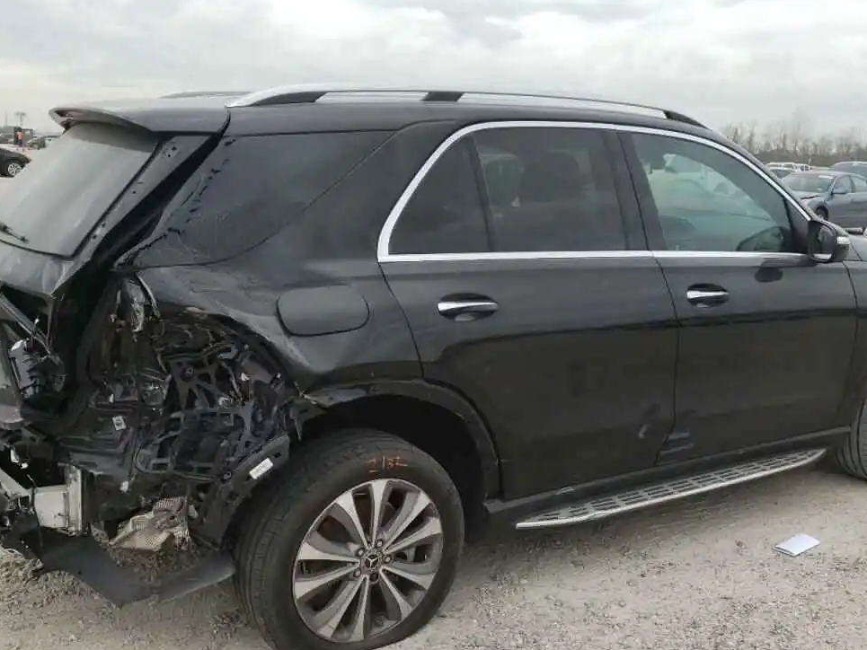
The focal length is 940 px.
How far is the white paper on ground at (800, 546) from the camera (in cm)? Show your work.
Opposite edges: (774, 548), (819, 541)
Real span ≈ 20.4 cm
Apparent span = √((819 - 774)² + (548 - 541)²) = 46 px
Depth = focal length × real span / apparent span = 940 × 20.4 / 46 = 416.9 cm
